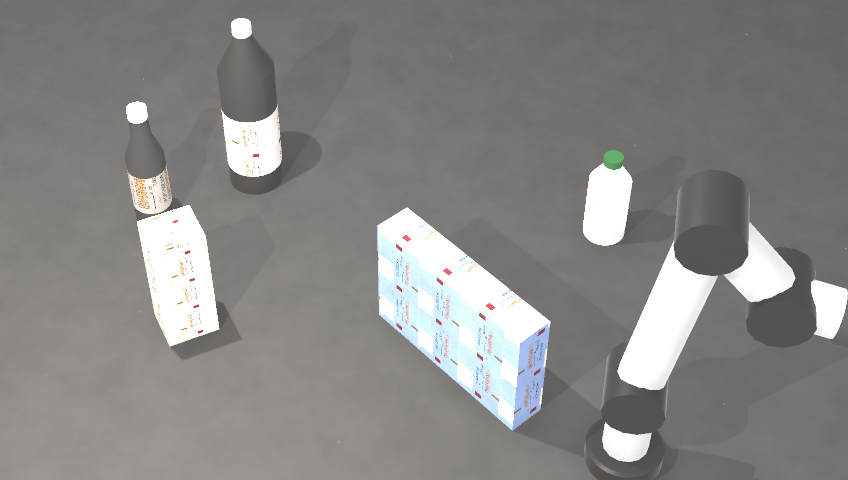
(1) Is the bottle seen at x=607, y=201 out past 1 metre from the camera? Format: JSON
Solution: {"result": true}
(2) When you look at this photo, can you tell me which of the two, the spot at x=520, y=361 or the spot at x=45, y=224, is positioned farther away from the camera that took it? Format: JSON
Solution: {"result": "spot at x=45, y=224"}
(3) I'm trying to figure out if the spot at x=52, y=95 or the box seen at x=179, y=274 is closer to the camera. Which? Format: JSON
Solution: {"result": "box seen at x=179, y=274"}
